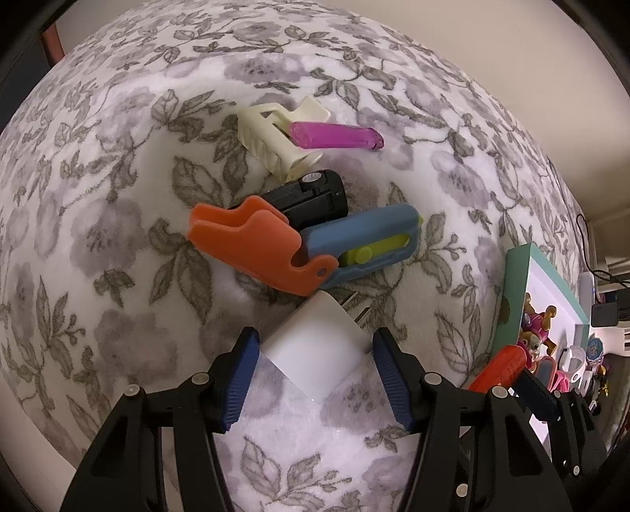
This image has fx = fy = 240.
**Question:** How much more distant than the spot at pixel x=288, y=195 is the spot at pixel x=494, y=263? (Unit: mm) A rough figure will do.
**Answer:** Approx. 62 mm

**Question:** Depth check: which is nearer the camera, the spot at pixel x=441, y=369 or the spot at pixel x=160, y=198?
**Answer:** The spot at pixel x=160, y=198

**Question:** is the spot at pixel x=371, y=159 further away than 100 mm from cam
Answer yes or no.
**Answer:** Yes

**Question:** Which is the more distant of the spot at pixel x=310, y=362 and the spot at pixel x=260, y=306?
**Answer:** The spot at pixel x=260, y=306

**Question:** how far apart the spot at pixel x=310, y=362 and the spot at pixel x=288, y=195
(Unit: mm) A rough figure will do.
**Answer:** Approx. 80 mm

